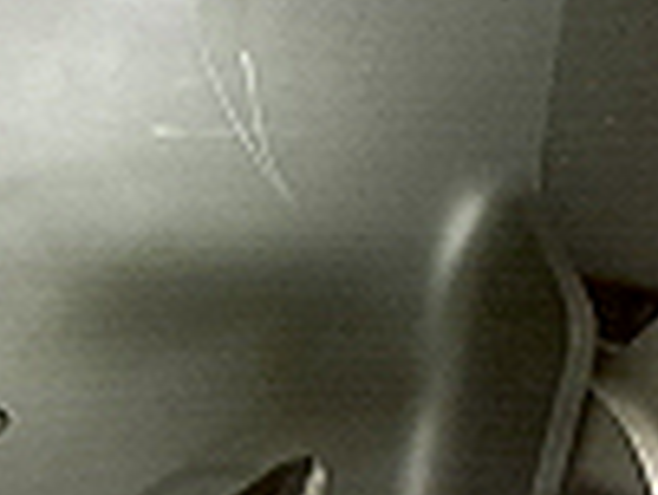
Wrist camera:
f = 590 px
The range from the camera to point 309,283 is 20.7cm.
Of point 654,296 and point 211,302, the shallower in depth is point 211,302.
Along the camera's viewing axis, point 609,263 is 26.7cm out.
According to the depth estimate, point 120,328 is 19.2cm from the camera.
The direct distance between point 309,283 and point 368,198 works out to 3.7cm.
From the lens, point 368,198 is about 21.2cm away.
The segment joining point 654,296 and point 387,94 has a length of 17.2cm.
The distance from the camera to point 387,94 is 21.3cm.
